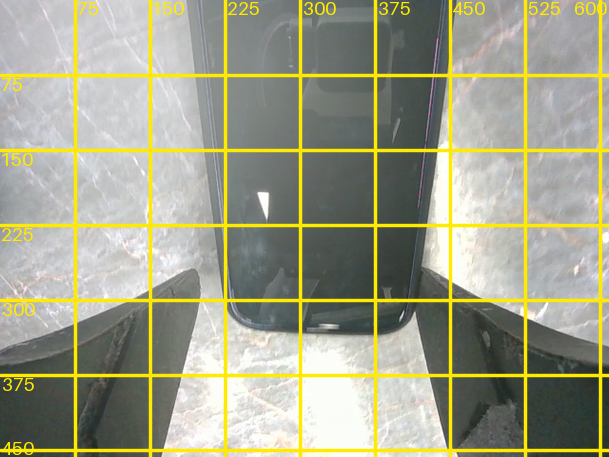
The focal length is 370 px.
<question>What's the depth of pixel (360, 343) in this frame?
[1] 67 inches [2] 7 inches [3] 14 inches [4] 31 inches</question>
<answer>2</answer>
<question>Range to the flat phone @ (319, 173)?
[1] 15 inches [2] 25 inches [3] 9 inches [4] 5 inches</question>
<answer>4</answer>
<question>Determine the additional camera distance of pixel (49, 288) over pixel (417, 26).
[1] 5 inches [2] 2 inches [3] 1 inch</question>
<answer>2</answer>
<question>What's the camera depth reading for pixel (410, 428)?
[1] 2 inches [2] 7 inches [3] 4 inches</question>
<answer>2</answer>
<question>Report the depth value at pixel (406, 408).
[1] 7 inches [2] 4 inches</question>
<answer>1</answer>
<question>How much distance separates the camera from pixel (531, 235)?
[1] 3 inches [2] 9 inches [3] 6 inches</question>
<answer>3</answer>
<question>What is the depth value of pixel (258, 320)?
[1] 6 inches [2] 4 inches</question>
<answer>1</answer>
